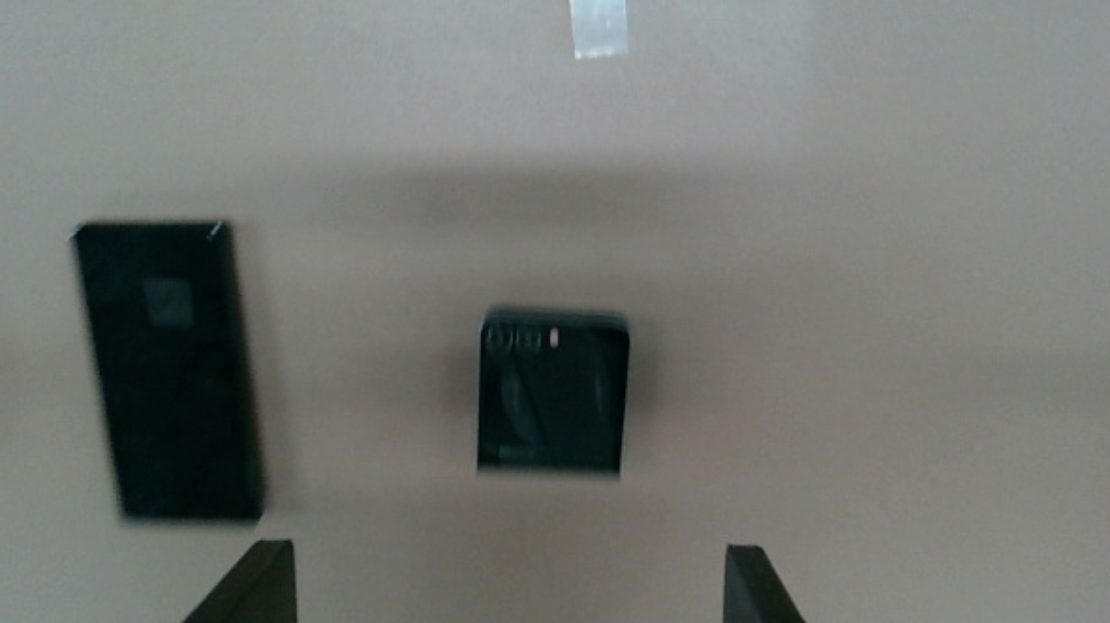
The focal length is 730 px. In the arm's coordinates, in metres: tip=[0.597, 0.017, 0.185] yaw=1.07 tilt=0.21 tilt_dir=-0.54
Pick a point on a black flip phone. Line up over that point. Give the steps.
Black flip phone: at (158, 282)
Where the gripper would land: (539, 294)
Error right in the image ~ -0.179 m
Error up in the image ~ 0.012 m
Image right, in the arm's axes = (cos(yaw), sin(yaw)) = (cos(1.07), sin(1.07)) = (0.480, 0.877)
Image up, in the arm's axes = (-sin(yaw), cos(yaw)) = (-0.877, 0.480)
Move = error right * image right + error up * image up = -0.179 * (0.480, 0.877) + 0.012 * (-0.877, 0.480) = (-0.096, -0.151) m
Target = tip + move = (0.597, 0.017) + (-0.096, -0.151) = (0.501, -0.134) m
Distance to move = sqrt((-0.096)**2 + (-0.151)**2) = 0.179 m
Lined up to begin with (within 0.02 m)? 0.179 >= 0.02, so no
